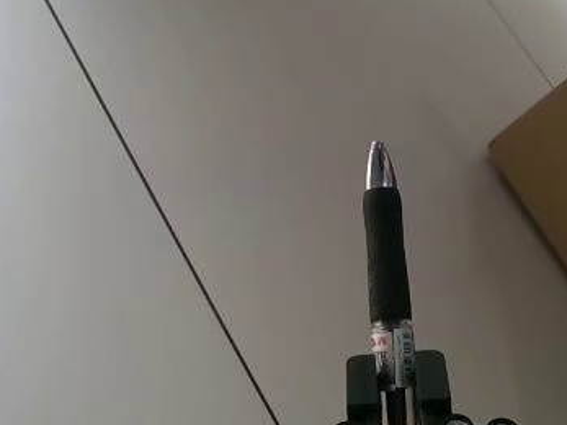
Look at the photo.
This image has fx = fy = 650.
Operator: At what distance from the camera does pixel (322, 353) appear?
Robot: Close to 26.3 in.
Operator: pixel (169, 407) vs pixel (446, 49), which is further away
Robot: Pixel (446, 49) is more distant.
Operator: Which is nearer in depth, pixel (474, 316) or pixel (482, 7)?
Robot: Pixel (474, 316) is closer.
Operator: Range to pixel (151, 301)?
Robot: About 23.7 in.
